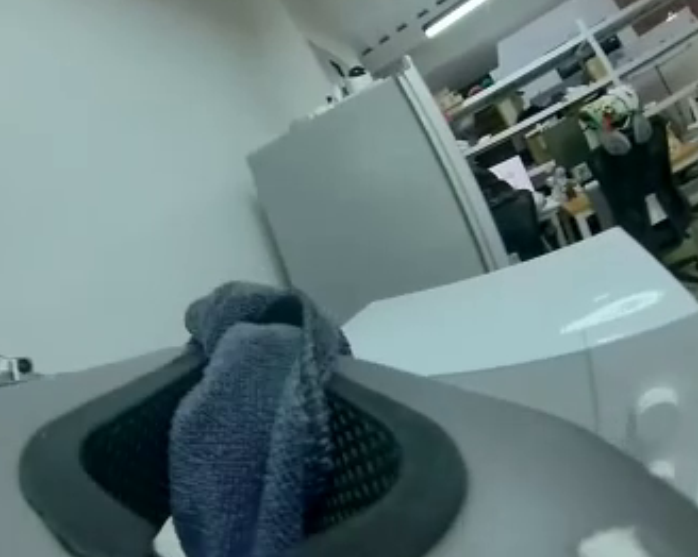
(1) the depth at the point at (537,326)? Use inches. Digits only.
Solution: 12.5
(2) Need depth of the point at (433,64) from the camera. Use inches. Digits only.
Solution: 120.3
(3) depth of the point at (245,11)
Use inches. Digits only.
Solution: 52.4
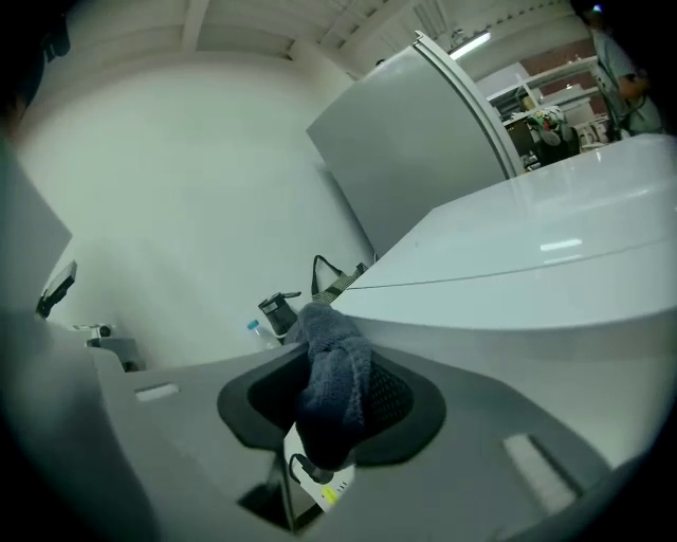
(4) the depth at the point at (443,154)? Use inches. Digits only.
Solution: 13.9
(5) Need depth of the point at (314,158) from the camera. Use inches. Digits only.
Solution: 26.9
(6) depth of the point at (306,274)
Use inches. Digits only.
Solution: 21.8
